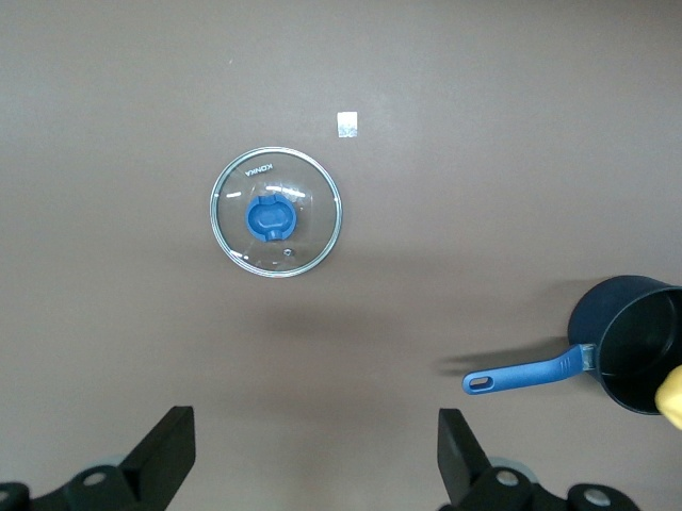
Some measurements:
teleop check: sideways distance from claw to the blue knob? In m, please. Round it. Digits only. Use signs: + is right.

-0.08

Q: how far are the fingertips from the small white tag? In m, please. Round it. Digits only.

0.43

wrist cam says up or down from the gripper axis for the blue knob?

up

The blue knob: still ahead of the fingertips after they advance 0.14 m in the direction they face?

yes

